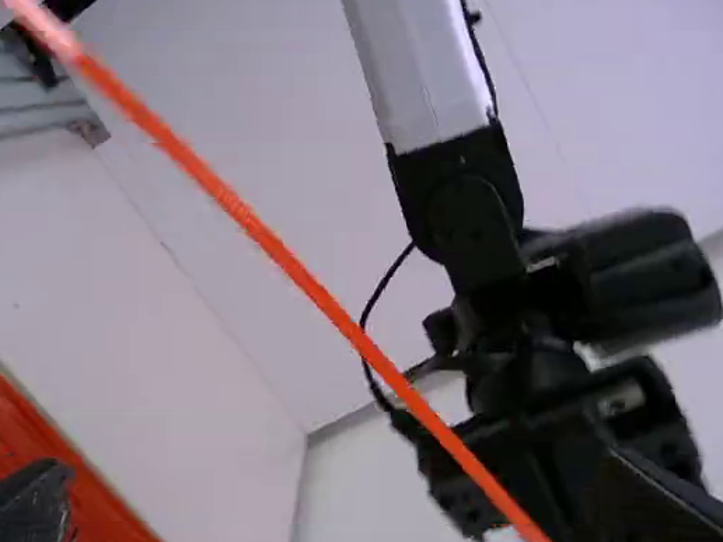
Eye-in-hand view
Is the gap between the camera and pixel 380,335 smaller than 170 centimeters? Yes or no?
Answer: yes
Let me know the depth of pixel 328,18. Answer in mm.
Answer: I'd estimate 770 millimeters.
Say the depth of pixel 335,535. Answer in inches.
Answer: The depth is 30.9 inches.
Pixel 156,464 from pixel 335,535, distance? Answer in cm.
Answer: Approximately 31.1 centimeters.
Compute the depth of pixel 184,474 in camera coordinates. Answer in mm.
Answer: Around 645 millimeters.
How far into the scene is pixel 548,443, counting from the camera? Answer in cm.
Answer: Depth: 20.4 centimeters.
